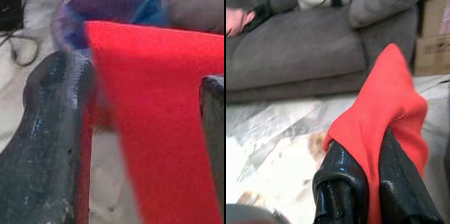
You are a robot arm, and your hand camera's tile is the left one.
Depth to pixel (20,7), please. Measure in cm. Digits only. 118.9
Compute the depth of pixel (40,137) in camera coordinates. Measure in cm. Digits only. 6.7
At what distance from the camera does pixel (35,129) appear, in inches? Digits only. 2.7
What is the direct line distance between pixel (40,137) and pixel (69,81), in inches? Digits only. 0.8
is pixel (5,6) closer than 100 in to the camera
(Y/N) Y
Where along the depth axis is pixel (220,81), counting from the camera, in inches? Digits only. 3.7
